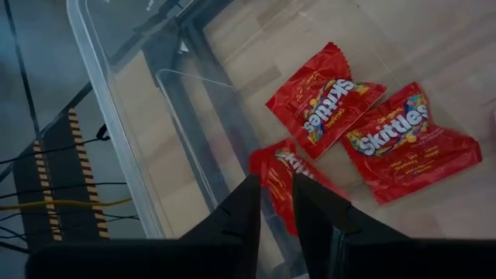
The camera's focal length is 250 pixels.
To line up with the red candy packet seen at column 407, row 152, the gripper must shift right.
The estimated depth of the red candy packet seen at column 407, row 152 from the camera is 18 cm.
